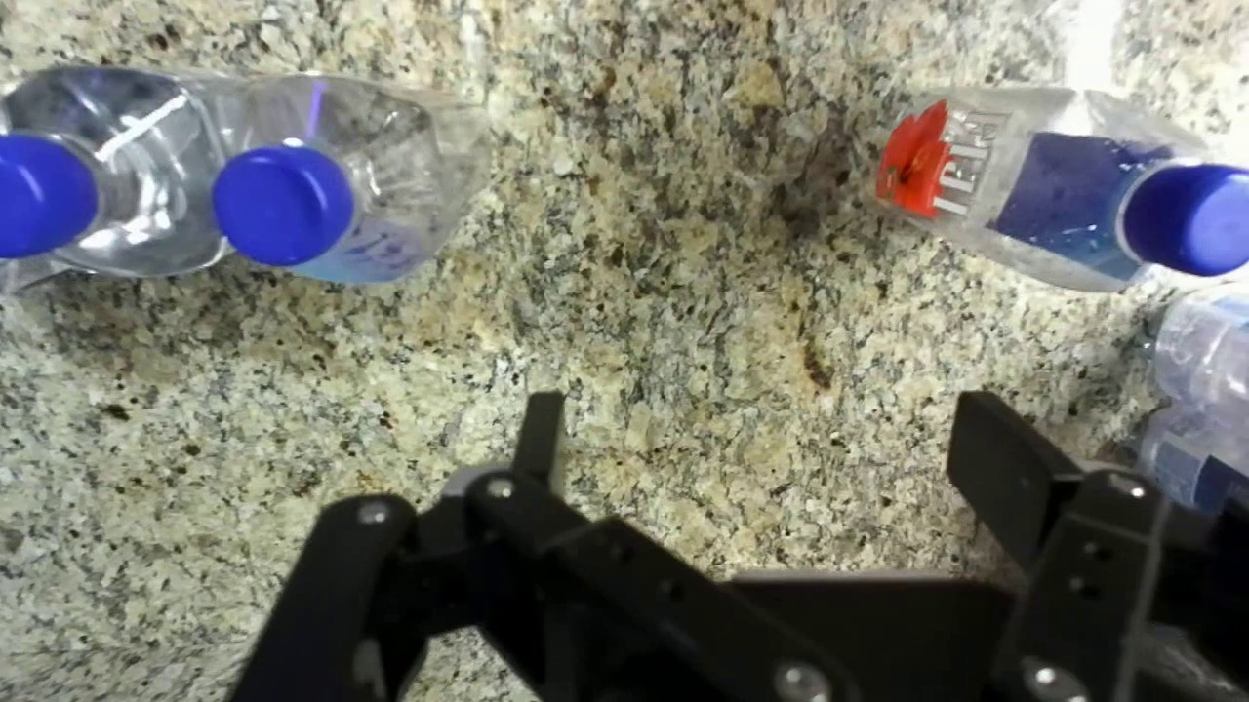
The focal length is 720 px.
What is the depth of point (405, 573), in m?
0.107
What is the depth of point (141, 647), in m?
0.436
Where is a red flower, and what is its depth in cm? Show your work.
Pixel: (916, 162)
Opposite edges: (902, 208), (927, 109)
Size in pixels = sqrt((927 - 902)^2 + (208 - 109)^2) = 102 px
Physical size ≈ 4.4 cm
Distance from the camera = focal length * physical size / size in pixels = 720 * 4.4 / 102 = 31.1 cm
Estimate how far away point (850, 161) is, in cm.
36.0
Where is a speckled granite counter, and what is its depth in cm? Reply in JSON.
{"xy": [664, 322], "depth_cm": 38.4}
